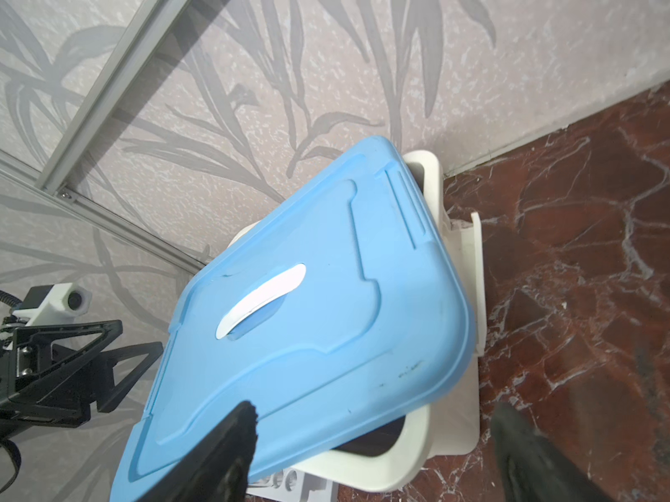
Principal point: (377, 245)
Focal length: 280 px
what's the x/y/z offset of the blue lid from the fingertips in mm? camera axes: x right, y up, z backward
(-11, -2, -82)
from the fingertips to the white handle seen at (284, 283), what's the x, y, z offset in mm? axes are x right, y up, z backward.
(-77, 24, -162)
